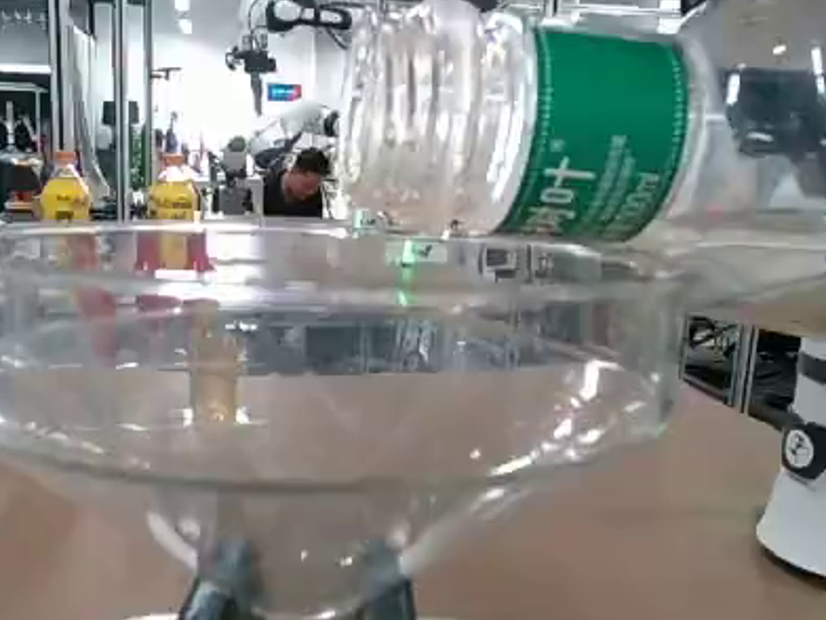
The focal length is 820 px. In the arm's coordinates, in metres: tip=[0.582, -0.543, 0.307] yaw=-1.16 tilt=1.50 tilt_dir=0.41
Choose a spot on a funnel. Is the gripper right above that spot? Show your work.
Funnel: pixel (100, 391)
Going straight down, the gripper lands: below the picture
Offset right in the picture ~ -0.023 m
Offset up in the picture ~ -0.047 m, after correcting for the viewing angle (in raw pixels, the point is above the landing spot)
Picture right, in the arm's axes = (cos(yaw), sin(yaw)) = (cos(-1.16), sin(-1.16)) = (0.399, -0.917)
Picture up, in the arm's axes = (-sin(yaw), cos(yaw)) = (0.917, 0.399)
Move = offset right * picture right + offset up * picture up = -0.023 * (0.399, -0.917) + (-0.047) * (0.917, 0.399) = (-0.052, 0.002) m
Goal = tip + move = (0.582, -0.543) + (-0.052, 0.002) = (0.530, -0.541) m
Distance to move = sqrt((-0.052)**2 + 0.002**2) = 0.052 m
Lined up (within 0.02 m)? 0.052 >= 0.02, so no
